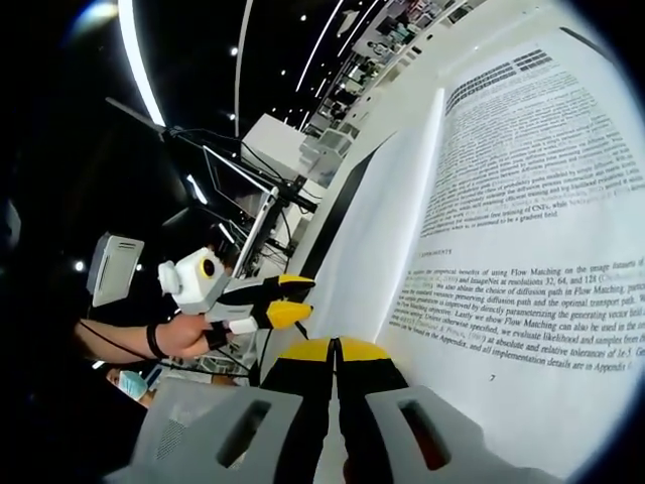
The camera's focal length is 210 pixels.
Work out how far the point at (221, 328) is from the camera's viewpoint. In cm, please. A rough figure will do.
Roughly 22 cm from the viewpoint.
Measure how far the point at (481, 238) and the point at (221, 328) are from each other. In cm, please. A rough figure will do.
I get 27 cm.
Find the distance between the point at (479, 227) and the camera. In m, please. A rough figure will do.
That's 0.08 m.
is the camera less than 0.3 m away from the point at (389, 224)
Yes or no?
Yes.
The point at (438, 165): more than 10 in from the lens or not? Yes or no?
No.
